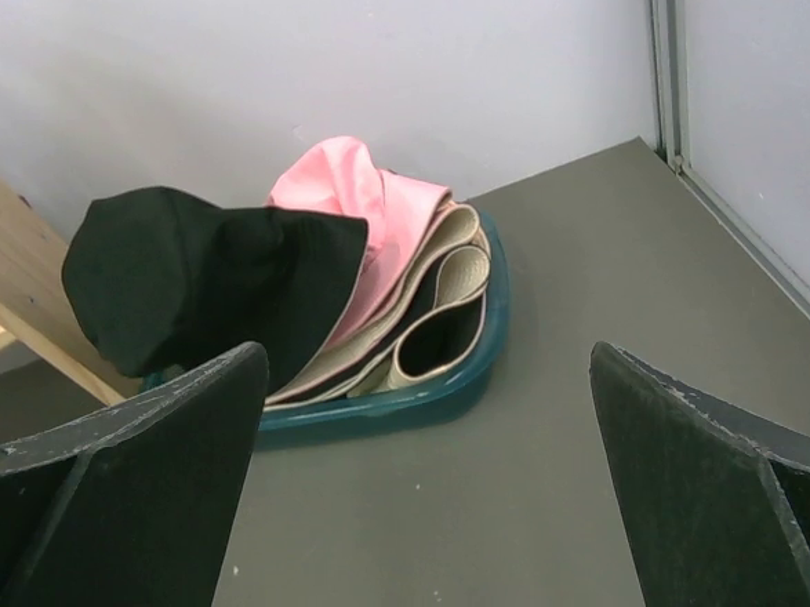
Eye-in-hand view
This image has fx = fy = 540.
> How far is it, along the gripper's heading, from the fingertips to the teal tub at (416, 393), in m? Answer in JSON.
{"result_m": 0.119}
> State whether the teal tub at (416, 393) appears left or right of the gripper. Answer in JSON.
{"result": "left"}
